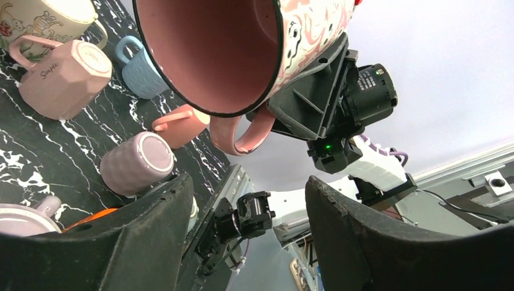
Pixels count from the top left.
> how far the pink mug located at (63,82) from the terracotta mug located at (179,127)
24.8 cm
> How wide does the pink mug located at (63,82) measure?
11.1 cm
> depth check: the pink mug located at (63,82) vs the terracotta mug located at (179,127), which is farther
the terracotta mug
